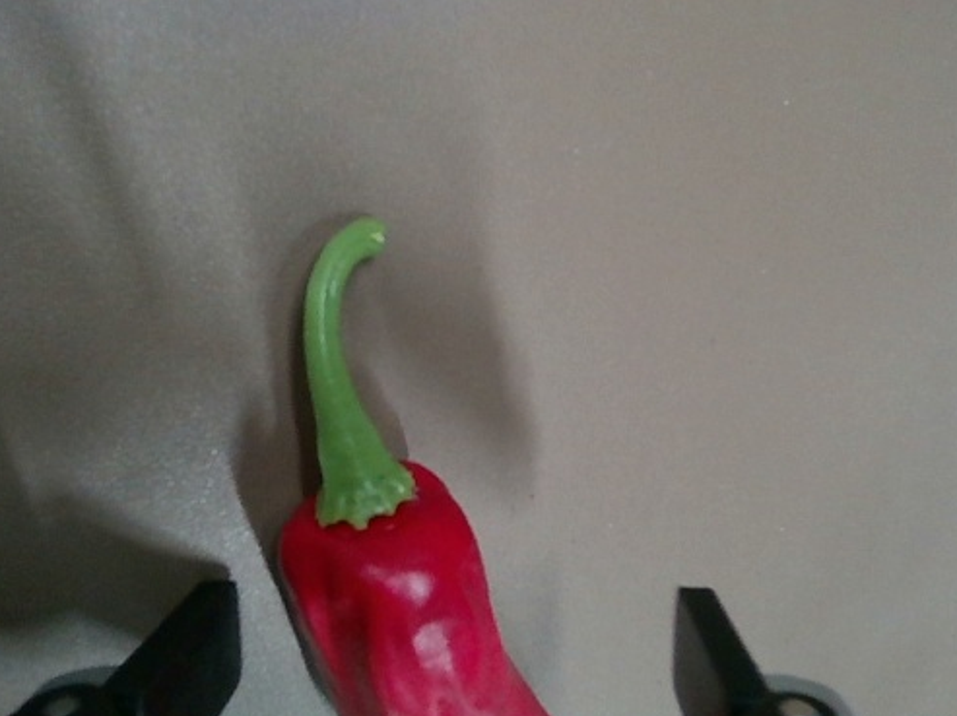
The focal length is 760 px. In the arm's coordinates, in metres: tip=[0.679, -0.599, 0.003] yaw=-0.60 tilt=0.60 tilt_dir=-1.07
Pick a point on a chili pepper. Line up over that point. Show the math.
Chili pepper: pixel (414, 652)
Going straight down, the gripper lands at: (459, 632)
Error right in the picture ≈ -0.020 m
Error up in the picture ≈ 0.022 m (as if seen from straight overhead; perspective puts the point's pixel below the landing spot)
Picture right, in the arm's axes = (cos(yaw), sin(yaw)) = (cos(-0.60), sin(-0.60)) = (0.825, -0.565)
Picture up, in the arm's axes = (-sin(yaw), cos(yaw)) = (0.565, 0.825)
Move = error right × picture right + error up × picture up = -0.020 × (0.825, -0.565) + 0.022 × (0.565, 0.825) = (-0.004, 0.029) m
New position = tip + move = (0.679, -0.599) + (-0.004, 0.029) = (0.675, -0.570) m
Distance to move = √((-0.004)² + 0.029²) = 0.029 m
Lined up to begin with (within 0.02 m)? 0.029 ≥ 0.02, so no
